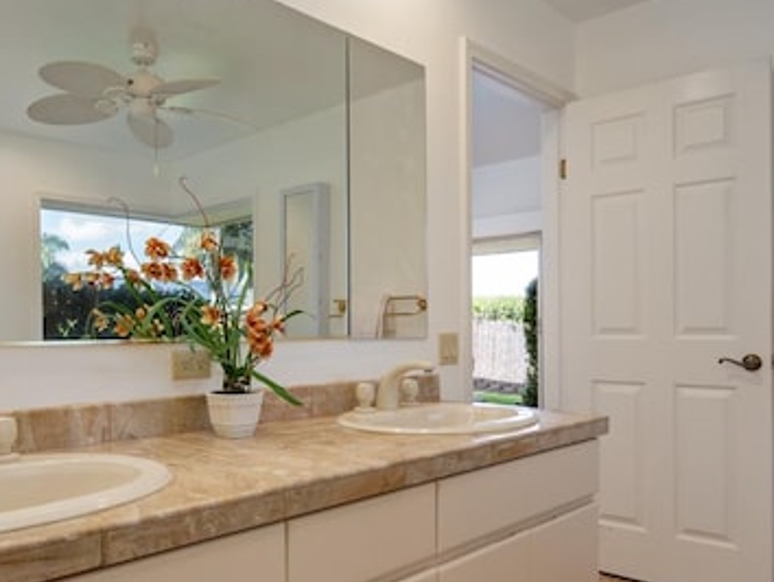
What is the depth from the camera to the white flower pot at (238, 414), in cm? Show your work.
Edges: (207, 411), (262, 411)
Real span across the line of sight ≈ 11.8 cm
Span in pixels = 262 − 207 = 55 px
Focal length ≈ 680 px
Distance from the camera = focal length × real span ÷ span in pixels = 680 × 11.8 ÷ 55 = 145.9 cm
